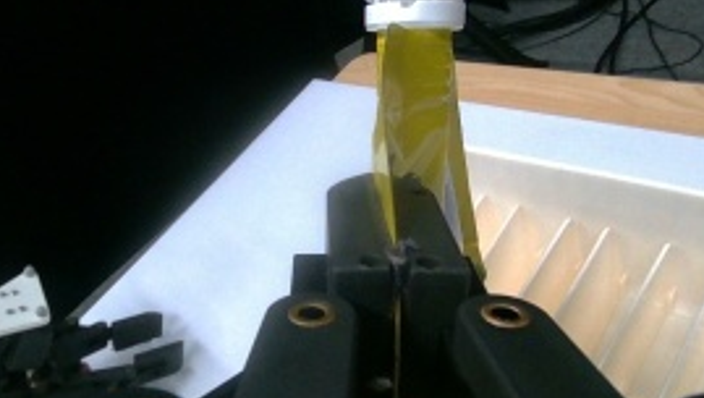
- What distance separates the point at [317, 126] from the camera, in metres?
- The camera is 0.60 m from the point at [317, 126].
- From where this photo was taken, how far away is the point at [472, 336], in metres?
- That's 0.07 m.
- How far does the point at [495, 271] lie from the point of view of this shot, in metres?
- I'd estimate 0.34 m.
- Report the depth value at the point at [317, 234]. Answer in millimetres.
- Roughly 484 mm.
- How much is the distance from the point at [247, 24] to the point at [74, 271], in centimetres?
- ~59 cm
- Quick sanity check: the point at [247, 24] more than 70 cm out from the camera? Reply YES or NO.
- YES
